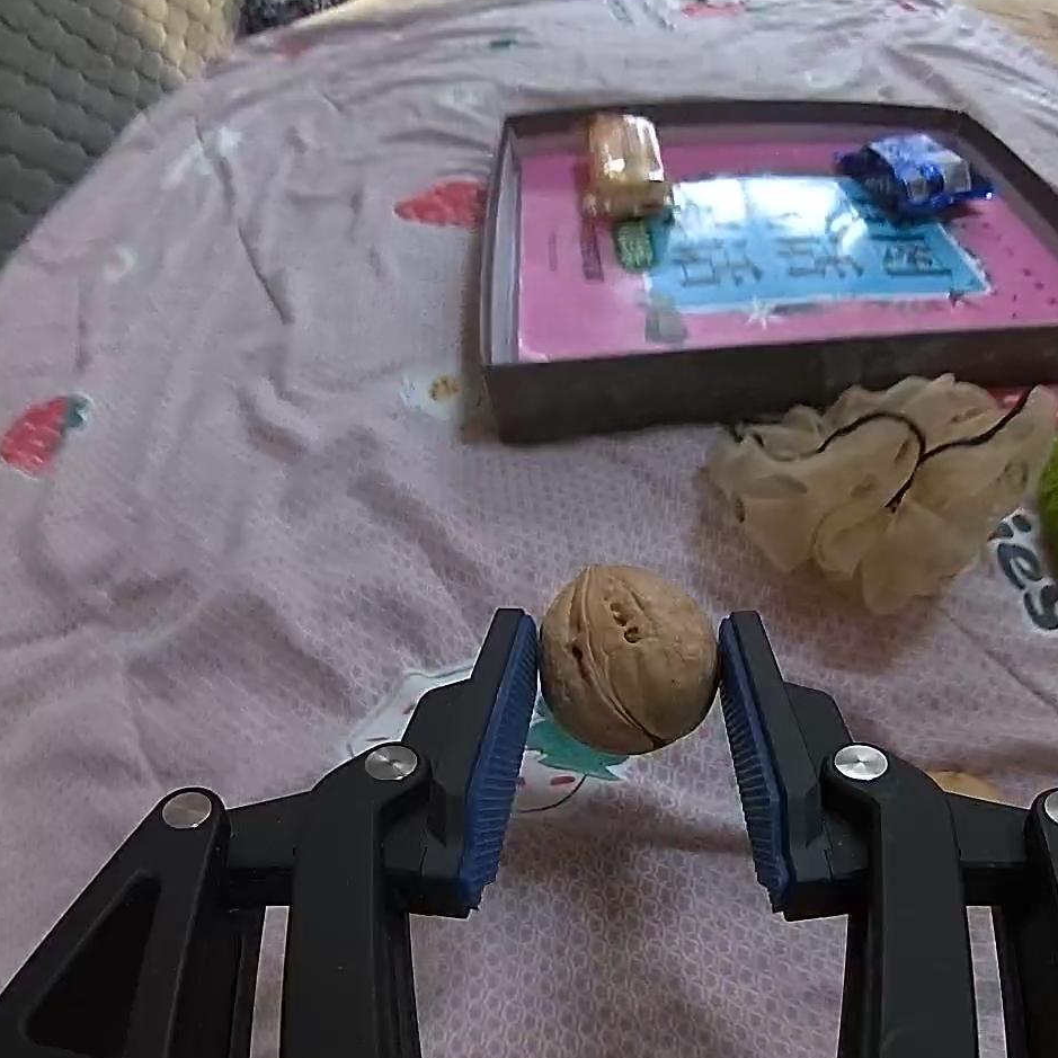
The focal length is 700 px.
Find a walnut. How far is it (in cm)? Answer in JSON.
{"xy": [629, 661], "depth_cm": 11.0}
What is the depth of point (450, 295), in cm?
31.2
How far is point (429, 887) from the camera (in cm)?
6.6
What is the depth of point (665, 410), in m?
0.25
